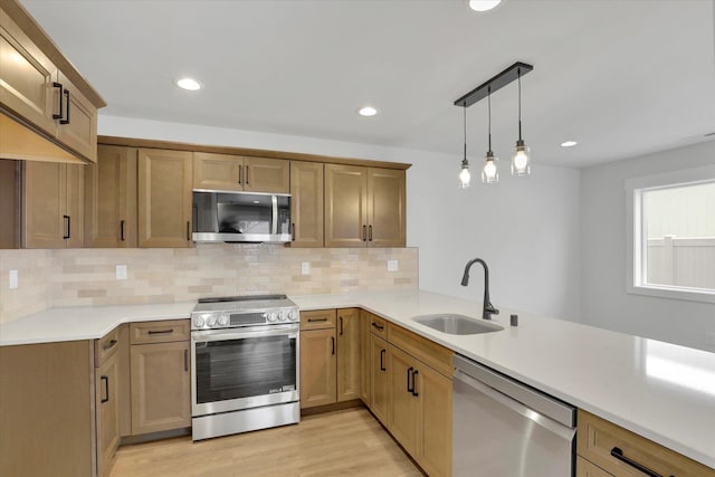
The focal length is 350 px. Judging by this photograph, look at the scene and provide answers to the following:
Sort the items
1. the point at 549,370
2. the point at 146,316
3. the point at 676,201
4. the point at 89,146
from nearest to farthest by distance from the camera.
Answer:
the point at 549,370 → the point at 89,146 → the point at 146,316 → the point at 676,201

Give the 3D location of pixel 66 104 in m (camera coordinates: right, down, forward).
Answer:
(-1.23, -0.57, 1.49)

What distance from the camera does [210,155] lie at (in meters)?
2.88

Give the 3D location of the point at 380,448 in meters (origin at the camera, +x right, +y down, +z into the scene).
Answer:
(0.16, 1.48, 2.47)

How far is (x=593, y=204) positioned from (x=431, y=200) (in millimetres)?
2376

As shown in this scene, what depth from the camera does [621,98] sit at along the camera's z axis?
250 centimetres

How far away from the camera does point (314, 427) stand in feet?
9.06

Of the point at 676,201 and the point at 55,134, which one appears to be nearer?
the point at 55,134

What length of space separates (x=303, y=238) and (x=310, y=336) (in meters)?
0.85

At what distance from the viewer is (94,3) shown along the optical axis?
150cm

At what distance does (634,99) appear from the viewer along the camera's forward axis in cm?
252

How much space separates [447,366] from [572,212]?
3.95 metres

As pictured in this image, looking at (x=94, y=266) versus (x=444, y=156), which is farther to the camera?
(x=444, y=156)

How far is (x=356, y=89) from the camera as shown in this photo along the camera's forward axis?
93.2 inches

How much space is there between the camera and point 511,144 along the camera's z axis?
366cm

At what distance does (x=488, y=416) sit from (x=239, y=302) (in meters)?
2.13

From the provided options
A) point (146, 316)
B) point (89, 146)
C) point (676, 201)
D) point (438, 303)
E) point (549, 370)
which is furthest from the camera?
point (676, 201)

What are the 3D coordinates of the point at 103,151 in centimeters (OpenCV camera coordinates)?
(-191, -65, 264)

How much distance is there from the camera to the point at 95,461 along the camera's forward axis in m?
2.02

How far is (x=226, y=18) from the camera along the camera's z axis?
1604 millimetres

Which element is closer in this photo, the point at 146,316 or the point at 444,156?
the point at 146,316

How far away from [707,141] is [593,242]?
1591 millimetres

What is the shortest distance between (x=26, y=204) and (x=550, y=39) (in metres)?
2.99
